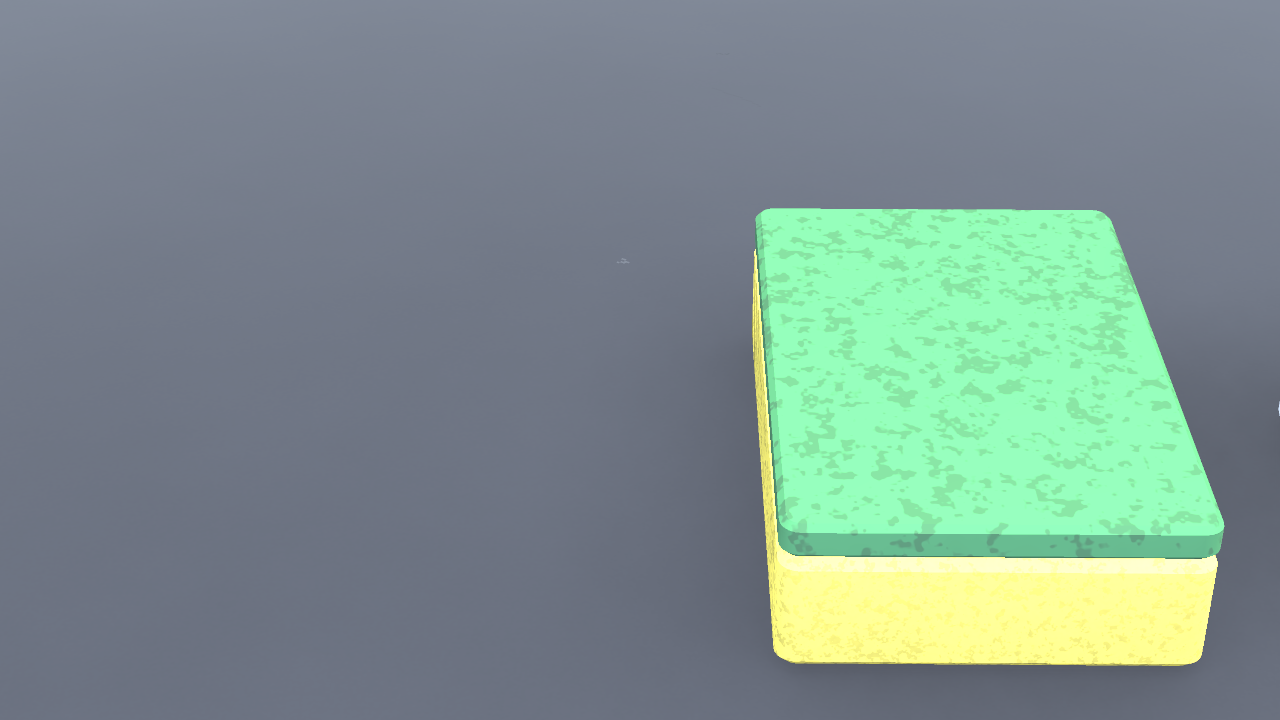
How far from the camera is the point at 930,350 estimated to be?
0.36 meters

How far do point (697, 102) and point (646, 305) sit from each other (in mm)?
94

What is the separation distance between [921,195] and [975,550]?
159mm

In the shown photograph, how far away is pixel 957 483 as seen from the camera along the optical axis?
1.062 feet

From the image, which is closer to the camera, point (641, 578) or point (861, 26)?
point (641, 578)

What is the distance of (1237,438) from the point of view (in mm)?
383

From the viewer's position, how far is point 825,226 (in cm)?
39.3

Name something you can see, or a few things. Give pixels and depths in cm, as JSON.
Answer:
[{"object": "sponge", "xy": [972, 445], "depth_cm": 33.2}]

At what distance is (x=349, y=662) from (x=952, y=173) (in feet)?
0.66

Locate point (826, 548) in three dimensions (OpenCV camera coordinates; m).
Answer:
(0.027, 0.028, 0.316)

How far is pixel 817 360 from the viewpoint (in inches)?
13.91

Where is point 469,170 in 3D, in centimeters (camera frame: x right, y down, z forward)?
(-3.7, -4.1, 47.2)

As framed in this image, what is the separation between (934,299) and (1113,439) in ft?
0.16

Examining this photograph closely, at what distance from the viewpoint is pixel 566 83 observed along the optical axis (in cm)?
51.1

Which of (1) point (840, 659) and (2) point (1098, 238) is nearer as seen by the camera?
(1) point (840, 659)

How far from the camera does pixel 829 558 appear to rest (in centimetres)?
31.9

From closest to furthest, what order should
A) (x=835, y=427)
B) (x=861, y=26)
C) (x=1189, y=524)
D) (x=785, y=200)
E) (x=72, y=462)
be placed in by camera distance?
1. (x=1189, y=524)
2. (x=835, y=427)
3. (x=72, y=462)
4. (x=785, y=200)
5. (x=861, y=26)

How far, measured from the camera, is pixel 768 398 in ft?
1.14
